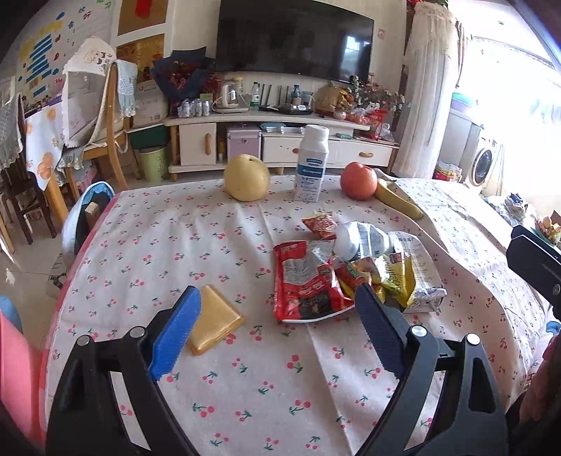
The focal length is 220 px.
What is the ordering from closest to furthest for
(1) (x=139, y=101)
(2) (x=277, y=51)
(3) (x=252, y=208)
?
1. (3) (x=252, y=208)
2. (1) (x=139, y=101)
3. (2) (x=277, y=51)

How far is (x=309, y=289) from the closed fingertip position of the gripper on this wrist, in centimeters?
10.2

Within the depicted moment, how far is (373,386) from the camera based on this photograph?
14.4cm

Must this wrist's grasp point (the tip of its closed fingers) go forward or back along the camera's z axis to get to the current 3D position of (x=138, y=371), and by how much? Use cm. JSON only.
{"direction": "back", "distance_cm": 8.4}

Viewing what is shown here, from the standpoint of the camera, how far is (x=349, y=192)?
408mm

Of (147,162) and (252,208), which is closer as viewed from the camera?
(252,208)

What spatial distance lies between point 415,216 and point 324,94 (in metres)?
1.511

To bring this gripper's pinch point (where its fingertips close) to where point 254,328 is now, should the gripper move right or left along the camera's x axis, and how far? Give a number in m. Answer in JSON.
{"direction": "left", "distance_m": 0.022}

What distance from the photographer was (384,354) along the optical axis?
0.229 feet

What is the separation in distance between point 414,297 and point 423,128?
1.803 metres

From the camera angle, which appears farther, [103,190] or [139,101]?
[139,101]

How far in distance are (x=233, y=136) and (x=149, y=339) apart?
1358mm

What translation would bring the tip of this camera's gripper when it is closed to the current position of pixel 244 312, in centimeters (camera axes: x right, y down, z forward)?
(-3.3, 5.0, 7.7)

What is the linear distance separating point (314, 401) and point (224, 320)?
11.3 cm

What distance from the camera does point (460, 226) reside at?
0.382 metres

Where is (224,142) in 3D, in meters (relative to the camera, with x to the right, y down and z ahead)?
(-0.352, -0.586, 1.339)

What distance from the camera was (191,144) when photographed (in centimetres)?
124.7

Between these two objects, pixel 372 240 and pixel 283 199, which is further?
pixel 283 199

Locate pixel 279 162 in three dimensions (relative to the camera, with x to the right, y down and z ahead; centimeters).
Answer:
(1.5, -46.1, 144.5)

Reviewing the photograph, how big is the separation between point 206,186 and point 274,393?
37.6 cm

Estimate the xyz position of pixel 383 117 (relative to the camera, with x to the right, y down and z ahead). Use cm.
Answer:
(85.3, -89.7, 140.6)

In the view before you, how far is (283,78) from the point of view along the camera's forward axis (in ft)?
4.432

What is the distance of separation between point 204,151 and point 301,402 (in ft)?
4.665

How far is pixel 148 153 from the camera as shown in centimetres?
122.9

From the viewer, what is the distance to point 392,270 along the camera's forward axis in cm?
22.4

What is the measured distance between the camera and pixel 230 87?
1151mm

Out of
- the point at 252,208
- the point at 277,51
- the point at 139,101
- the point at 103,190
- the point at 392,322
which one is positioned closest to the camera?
the point at 392,322
